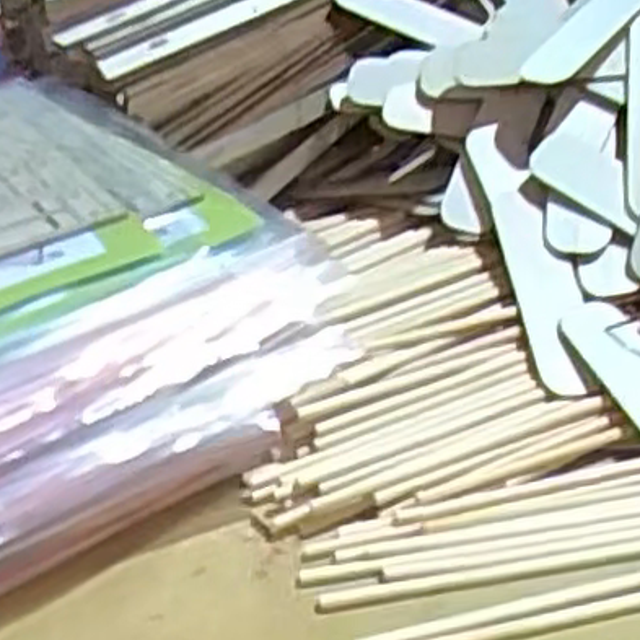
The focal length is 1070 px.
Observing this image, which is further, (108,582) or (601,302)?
(601,302)

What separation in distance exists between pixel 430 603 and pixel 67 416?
0.454 ft

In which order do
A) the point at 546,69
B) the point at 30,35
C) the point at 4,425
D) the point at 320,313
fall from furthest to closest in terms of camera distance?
1. the point at 30,35
2. the point at 546,69
3. the point at 320,313
4. the point at 4,425

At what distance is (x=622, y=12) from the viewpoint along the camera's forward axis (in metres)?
0.509

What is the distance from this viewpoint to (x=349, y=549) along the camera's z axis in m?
0.384

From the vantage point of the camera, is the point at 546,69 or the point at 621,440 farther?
the point at 546,69

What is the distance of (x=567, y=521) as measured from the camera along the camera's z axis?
386 mm

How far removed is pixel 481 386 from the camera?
1.418 ft

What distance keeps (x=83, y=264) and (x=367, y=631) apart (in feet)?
0.541

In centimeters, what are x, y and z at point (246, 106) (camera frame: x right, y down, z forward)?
(-3.8, -10.9, 54.6)

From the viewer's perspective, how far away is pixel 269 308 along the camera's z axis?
40.7 cm

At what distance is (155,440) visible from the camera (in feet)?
1.235

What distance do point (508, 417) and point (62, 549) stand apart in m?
0.177

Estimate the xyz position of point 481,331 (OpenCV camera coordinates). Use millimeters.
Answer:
(68, 5, 450)

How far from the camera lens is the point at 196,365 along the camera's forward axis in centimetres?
38.8

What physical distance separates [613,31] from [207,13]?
0.203 m

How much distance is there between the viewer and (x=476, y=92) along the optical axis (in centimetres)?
50.4

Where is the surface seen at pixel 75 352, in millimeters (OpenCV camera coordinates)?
(-84, 11, 363)

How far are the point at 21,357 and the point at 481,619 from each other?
0.177 metres

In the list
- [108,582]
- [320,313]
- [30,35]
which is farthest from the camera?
[30,35]

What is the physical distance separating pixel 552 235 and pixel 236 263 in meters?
0.148

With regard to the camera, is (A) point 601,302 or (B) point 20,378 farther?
(A) point 601,302

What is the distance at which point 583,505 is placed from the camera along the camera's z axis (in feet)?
1.280
